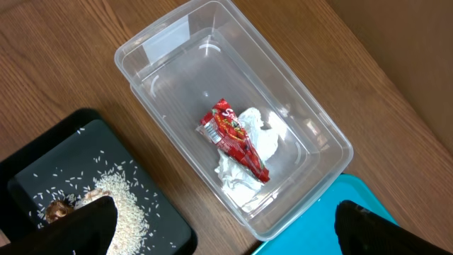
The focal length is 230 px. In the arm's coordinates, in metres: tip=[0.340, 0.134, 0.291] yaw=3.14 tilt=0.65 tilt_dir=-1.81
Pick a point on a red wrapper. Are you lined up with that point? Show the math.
Red wrapper: pixel (237, 142)
Where the gripper would land if it went straight down: (195, 179)
Gap right in the image ≈ 0.055 m
Gap up in the image ≈ 0.056 m
Image right, in the arm's axes = (cos(yaw), sin(yaw)) = (cos(3.14), sin(3.14)) = (-1.000, 0.002)
Image up, in the arm's axes = (-sin(yaw), cos(yaw)) = (-0.002, -1.000)
Move = gap right × image right + gap up × image up = 0.055 × (-1.000, 0.002) + 0.056 × (-0.002, -1.000) = (-0.055, -0.056) m
Goal = tip + move = (0.340, 0.134) + (-0.055, -0.056) = (0.285, 0.078) m
Distance to move = √((-0.055)² + (-0.056)²) = 0.078 m
Lined up (within 0.02 m)? 0.078 ≥ 0.02, so no
